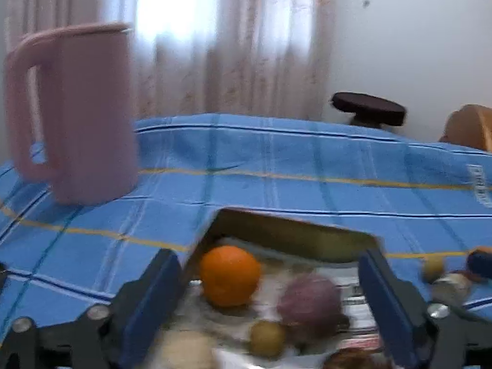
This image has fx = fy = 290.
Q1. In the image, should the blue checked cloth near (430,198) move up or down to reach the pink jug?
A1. up

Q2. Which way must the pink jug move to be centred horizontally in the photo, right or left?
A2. right

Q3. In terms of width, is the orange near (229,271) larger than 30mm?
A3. Yes.

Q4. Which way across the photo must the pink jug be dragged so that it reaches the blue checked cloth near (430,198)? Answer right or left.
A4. right

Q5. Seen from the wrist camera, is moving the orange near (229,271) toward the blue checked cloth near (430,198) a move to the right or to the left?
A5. right

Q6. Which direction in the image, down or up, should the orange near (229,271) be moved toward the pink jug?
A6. up

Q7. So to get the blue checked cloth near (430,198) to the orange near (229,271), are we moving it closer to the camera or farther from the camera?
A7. closer

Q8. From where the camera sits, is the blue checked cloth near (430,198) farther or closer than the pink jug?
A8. farther

